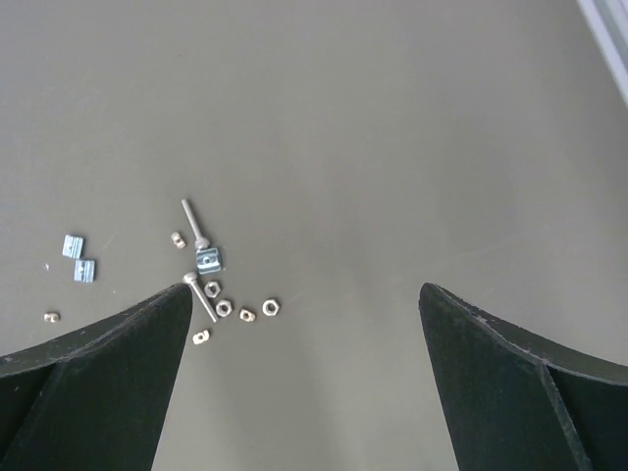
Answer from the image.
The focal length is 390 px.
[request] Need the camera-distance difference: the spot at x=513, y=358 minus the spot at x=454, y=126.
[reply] -22.5 cm
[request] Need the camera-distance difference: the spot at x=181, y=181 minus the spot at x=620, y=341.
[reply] 6.9 cm
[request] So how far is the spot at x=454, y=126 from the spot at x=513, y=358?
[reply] 26.3 cm
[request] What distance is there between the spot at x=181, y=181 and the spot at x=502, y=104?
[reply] 27.9 cm
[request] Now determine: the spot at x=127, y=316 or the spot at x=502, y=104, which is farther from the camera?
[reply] the spot at x=502, y=104
